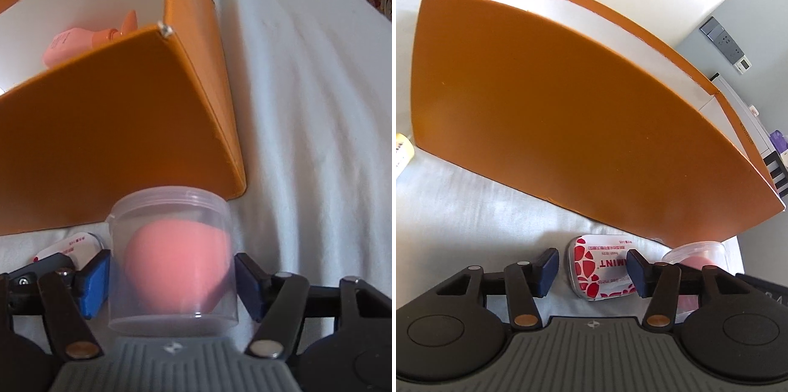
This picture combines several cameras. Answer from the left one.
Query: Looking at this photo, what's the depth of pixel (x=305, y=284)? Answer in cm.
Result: 9.2 centimetres, roughly.
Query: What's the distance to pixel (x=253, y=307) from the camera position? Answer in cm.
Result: Depth: 10.4 centimetres.
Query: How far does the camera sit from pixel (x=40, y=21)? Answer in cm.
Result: Depth: 26.9 centimetres.
